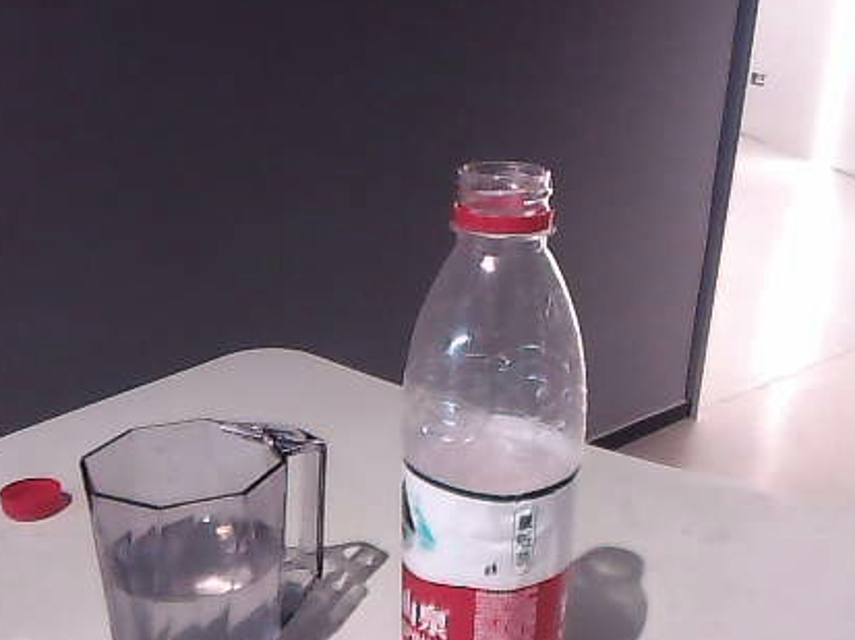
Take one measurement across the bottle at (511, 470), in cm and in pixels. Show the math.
Real size ~ 5.8 cm
Edges: (406, 470), (576, 470)
Size in the image = 576 - 406 = 170 px
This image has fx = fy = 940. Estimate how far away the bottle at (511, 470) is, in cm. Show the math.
Depth = focal length * real size / size in the image = 940 * 5.8 / 170 = 32.1 cm
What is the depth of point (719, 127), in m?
2.412
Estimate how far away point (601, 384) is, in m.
2.384
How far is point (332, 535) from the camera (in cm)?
53.3
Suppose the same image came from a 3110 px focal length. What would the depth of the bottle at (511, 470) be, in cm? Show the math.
Depth = focal length * real size / size in the image = 3110 * 5.8 / 170 = 106.1 cm
